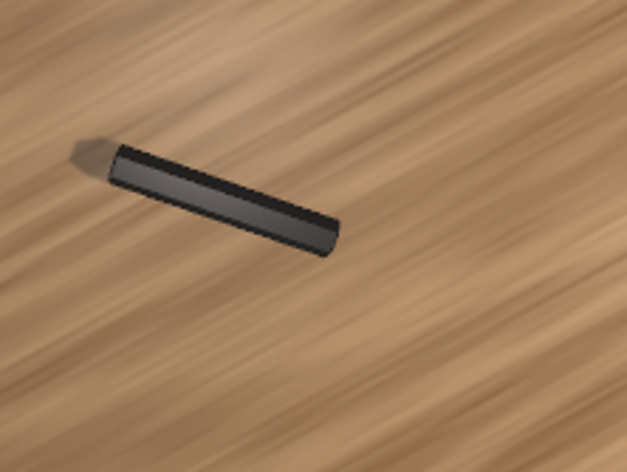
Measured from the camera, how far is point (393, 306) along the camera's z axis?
0.221 meters

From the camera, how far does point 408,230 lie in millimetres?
217

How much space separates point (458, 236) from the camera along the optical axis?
21.9 cm

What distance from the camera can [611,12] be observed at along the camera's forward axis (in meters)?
0.212

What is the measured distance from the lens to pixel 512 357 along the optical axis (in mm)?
226

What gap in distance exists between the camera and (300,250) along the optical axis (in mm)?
216

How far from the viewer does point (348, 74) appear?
209mm

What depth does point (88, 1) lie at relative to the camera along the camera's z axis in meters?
0.201
